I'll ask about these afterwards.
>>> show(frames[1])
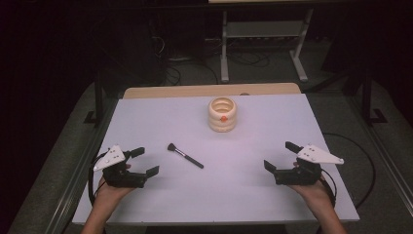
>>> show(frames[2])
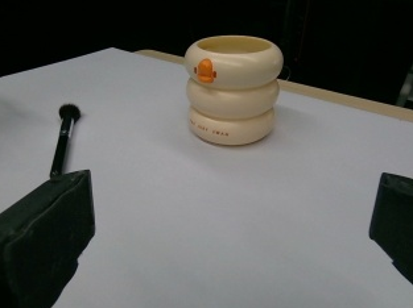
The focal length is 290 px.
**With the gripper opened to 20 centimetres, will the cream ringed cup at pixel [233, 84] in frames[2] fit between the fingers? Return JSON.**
{"estimate": true}

